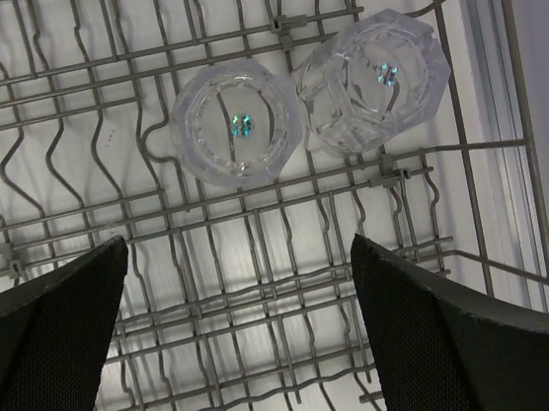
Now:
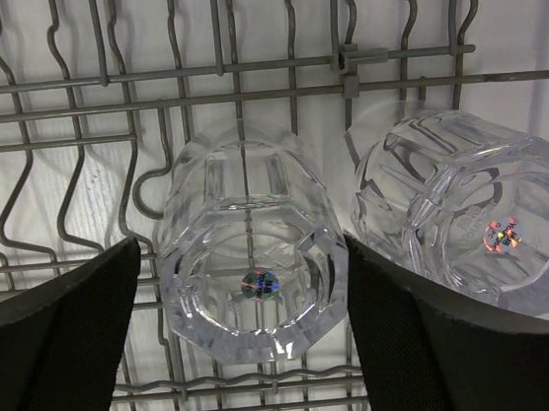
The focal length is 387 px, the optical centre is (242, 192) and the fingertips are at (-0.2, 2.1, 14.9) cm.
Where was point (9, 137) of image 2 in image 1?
[45, 111]
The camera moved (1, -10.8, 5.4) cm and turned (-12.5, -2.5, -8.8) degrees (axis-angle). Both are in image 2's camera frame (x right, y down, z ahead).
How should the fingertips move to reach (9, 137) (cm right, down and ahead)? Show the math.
Same point in image 1: (45, 111)
Lens distortion: small
With the camera's turn undone = (45, 111) rotated by (12.5, 2.5, 8.8) degrees = (73, -11)
Parallax in y = -11 - 137 = -148 px
Pixels from centre = -11 - 192 = -203 px
Depth = (focal length * move down - pixels from centre * move ahead) / parallax = (387 * (-10.8) - (-203) * 5.4) / (-148) = (-4179.6 - (-1096.2)) / (-148) = -3083.4 / (-148) = 20.8 cm
Right of the camera = (x - centre x) * depth / focal length = (9 - 242) * 20.8 / 387 = -12.5 cm
Down from the camera = (y - centre y) * depth / focal length = (137 - 192) * 20.8 / 387 = -3.0 cm
Offset = (right, down, depth) - fingertips = (-12.5, -3.0, 20.8) - (-0.2, 2.1, 14.9) = (-12.3, -5.1, 5.9) cm
Is that point where the fingertips would close? no
